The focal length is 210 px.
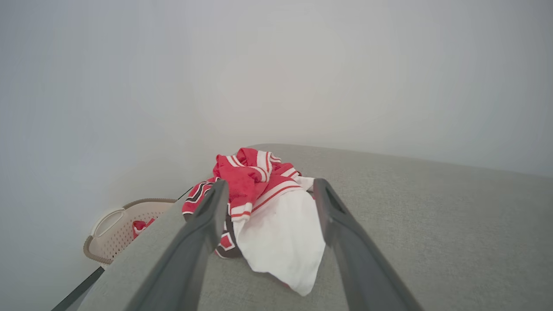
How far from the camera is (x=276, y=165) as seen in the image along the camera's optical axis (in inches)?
13.29

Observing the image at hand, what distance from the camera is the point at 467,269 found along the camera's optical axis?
0.21m

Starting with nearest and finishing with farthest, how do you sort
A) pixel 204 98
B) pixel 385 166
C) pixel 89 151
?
pixel 385 166 → pixel 89 151 → pixel 204 98

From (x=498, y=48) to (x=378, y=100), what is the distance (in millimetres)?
275

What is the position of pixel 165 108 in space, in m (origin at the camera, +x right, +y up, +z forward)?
(-0.403, 0.172, 0.776)

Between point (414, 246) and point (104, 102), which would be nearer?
point (414, 246)

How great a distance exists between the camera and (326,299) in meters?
0.20

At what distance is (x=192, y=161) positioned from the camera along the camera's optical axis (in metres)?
0.91

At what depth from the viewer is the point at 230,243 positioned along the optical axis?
237mm

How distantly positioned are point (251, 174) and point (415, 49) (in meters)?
0.53

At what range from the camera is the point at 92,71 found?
551mm

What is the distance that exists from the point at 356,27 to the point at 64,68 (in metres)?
0.71

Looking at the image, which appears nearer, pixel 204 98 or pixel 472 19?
pixel 472 19

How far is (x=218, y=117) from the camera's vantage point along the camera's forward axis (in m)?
0.76

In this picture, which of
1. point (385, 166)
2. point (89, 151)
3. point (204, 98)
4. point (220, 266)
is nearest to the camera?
point (220, 266)

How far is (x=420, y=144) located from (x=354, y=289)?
26.01 inches

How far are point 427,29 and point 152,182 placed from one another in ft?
3.13

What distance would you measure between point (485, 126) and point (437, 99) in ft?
0.46

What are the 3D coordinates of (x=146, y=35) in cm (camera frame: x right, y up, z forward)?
(-40.0, 37.1, 66.0)

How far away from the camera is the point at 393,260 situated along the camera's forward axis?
23.0 centimetres

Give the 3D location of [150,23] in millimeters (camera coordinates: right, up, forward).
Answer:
(-389, 411, 661)

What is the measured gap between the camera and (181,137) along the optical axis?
0.86m

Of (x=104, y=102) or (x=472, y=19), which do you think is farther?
(x=104, y=102)
